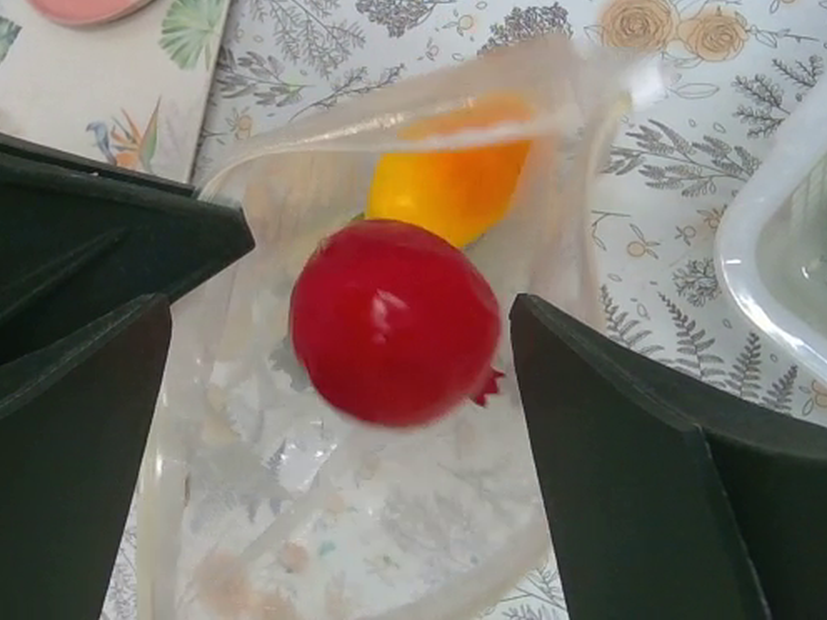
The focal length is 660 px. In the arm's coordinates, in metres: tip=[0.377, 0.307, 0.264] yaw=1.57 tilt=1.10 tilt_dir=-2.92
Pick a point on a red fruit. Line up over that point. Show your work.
Red fruit: pixel (394, 310)
Where the gripper would land: (402, 319)
Gap right in the picture ≈ -0.002 m
Gap up in the picture ≈ 0.002 m
Picture right, in the arm's axes = (cos(yaw), sin(yaw)) = (cos(1.57), sin(1.57)) = (0.001, 1.000)
Picture up, in the arm's axes = (-sin(yaw), cos(yaw)) = (-1.000, 0.001)
Move = gap right * picture right + gap up * picture up = -0.002 * (0.001, 1.000) + 0.002 * (-1.000, 0.001) = (-0.002, -0.002) m
Goal = tip + move = (0.377, 0.307) + (-0.002, -0.002) = (0.375, 0.305) m
Distance to move = sqrt((-0.002)^2 + (-0.002)^2) = 0.003 m
Lined up before moving (within 0.02 m)? 0.003 < 0.02, so yes
